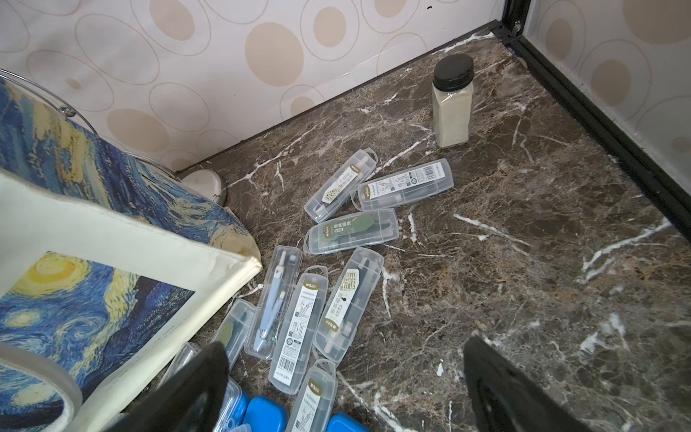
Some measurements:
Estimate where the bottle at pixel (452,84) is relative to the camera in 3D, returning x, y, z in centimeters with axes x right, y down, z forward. [12.1, -13.6, 27.2]
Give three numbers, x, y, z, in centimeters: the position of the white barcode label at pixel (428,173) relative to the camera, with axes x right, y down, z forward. [11.3, -5.2, 32.5]
